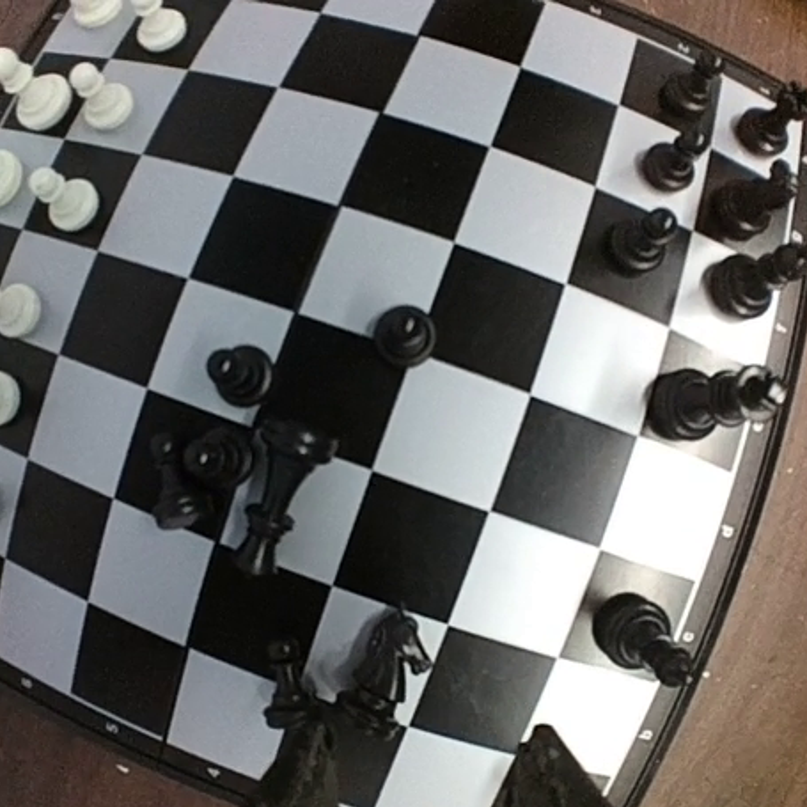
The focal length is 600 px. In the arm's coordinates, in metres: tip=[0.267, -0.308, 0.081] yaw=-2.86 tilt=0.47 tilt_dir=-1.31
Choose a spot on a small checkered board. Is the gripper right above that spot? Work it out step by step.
Small checkered board: at (323, 164)
Spot straight below the gripper: (425, 663)
Error right in the image ≈ -0.028 m
Error up in the image ≈ 0.132 m
Image right, in the arm's axes = (cos(yaw), sin(yaw)) = (cos(-2.86), sin(-2.86)) = (-0.961, -0.278)
Image up, in the arm's axes = (-sin(yaw), cos(yaw)) = (0.278, -0.961)
Move = error right × image right + error up × image up = -0.028 × (-0.961, -0.278) + 0.132 × (0.278, -0.961) = (0.064, -0.119) m
Target = tip + move = (0.267, -0.308) + (0.064, -0.119) = (0.331, -0.427) m
Distance to move = √(0.064² + (-0.119)²) = 0.135 m
Lined up (within 0.02 m)? 0.135 ≥ 0.02, so no
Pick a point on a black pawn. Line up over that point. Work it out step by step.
Black pawn: at (630, 625)
Spot straight below the gripper: (425, 663)
Error right in the image ≈ 0.053 m
Error up in the image ≈ 0.009 m
Image right, in the arm's axes = (cos(yaw), sin(yaw)) = (cos(-2.86), sin(-2.86)) = (-0.961, -0.278)
Image up, in the arm's axes = (-sin(yaw), cos(yaw)) = (0.278, -0.961)
Move = error right × image right + error up × image up = 0.053 × (-0.961, -0.278) + 0.009 × (0.278, -0.961) = (-0.048, -0.023) m
Target = tip + move = (0.267, -0.308) + (-0.048, -0.023) = (0.219, -0.331) m
Distance to move = √((-0.048)² + (-0.023)²) = 0.053 m
Lined up before moving (within 0.02 m)? 0.053 ≥ 0.02, so no
